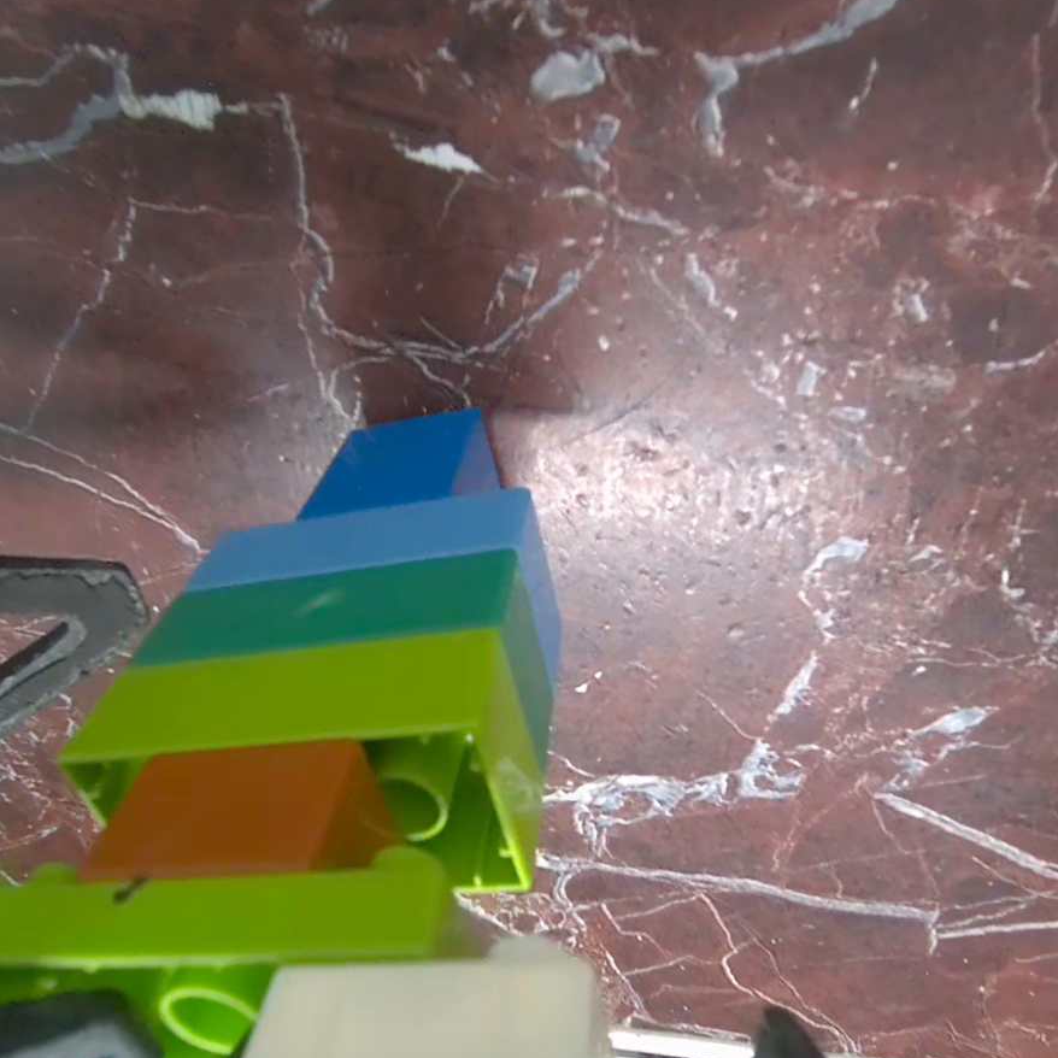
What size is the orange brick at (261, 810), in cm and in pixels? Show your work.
True size ~ 3.5 cm
Opposite edges: (110, 823), (383, 801)
Size in pixels = sqrt((383 - 110)**2 + (823 - 801)**2) = 274 px
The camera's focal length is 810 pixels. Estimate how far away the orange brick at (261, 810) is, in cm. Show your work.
Depth = focal length * true size / size in pixels = 810 * 3.5 / 274 = 10.3 cm
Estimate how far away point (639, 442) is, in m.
0.19
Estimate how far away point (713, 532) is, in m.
0.20
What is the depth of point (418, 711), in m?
0.11
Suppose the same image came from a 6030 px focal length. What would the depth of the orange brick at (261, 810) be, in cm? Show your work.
Depth = focal length * true size / size in pixels = 6030 * 3.5 / 274 = 77.0 cm
